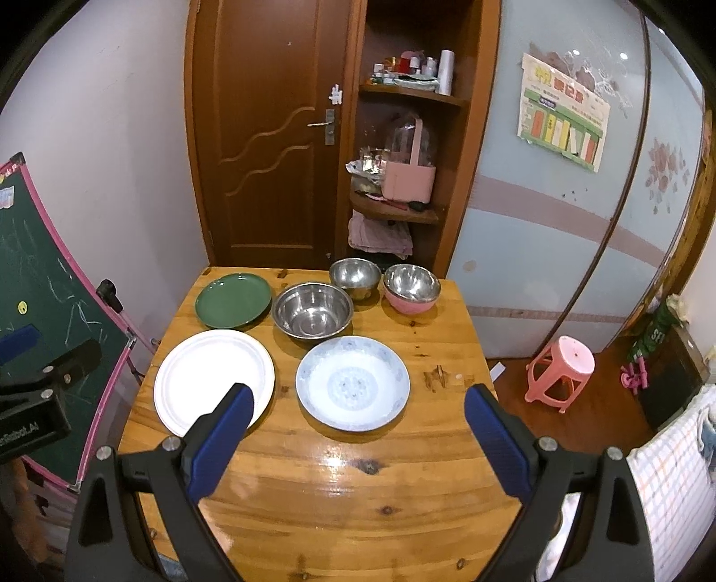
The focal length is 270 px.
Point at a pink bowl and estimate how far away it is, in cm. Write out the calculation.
Pixel: (408, 308)
Edges: (386, 298), (429, 309)
Size in pixels = √((429 - 386)² + (309 - 298)²) = 44 px
Physical size ≈ 8.8 cm
Distance from the camera = focal length × physical size / size in pixels = 270 × 8.8 / 44 = 54.0 cm
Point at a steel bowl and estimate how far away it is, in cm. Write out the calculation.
Pixel: (309, 310)
Edges: (271, 311), (353, 311)
Size in pixels = 353 - 271 = 82 px
Physical size ≈ 15.2 cm
Distance from the camera = focal length × physical size / size in pixels = 270 × 15.2 / 82 = 50.0 cm
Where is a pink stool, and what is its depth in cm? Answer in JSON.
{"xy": [568, 358], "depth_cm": 97.9}
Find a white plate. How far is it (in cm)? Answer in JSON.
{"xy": [200, 370], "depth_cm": 42.7}
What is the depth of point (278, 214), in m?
1.465
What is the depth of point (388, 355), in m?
0.464
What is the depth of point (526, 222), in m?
0.805
